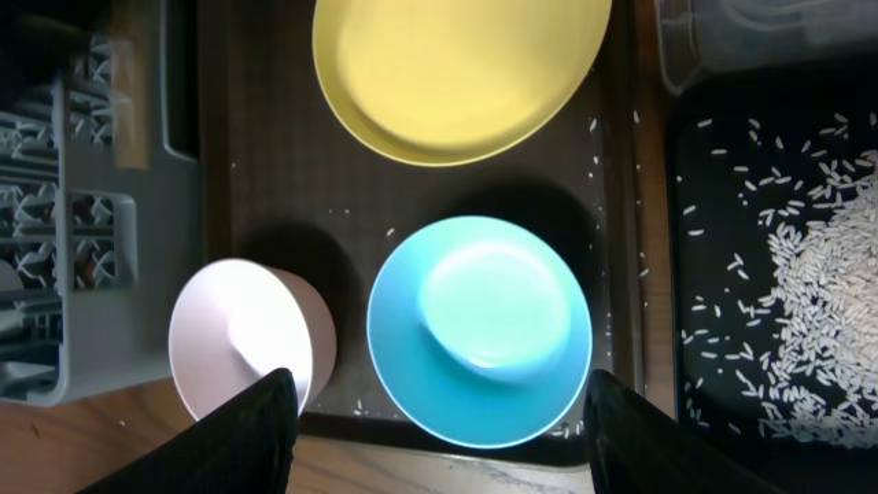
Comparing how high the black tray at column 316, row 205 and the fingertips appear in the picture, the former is higher.
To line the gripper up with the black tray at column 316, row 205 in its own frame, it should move 8.6 cm left and 3.5 cm down.
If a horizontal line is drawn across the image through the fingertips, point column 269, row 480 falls below it.
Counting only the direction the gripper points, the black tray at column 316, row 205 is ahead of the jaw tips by 22.8 cm.
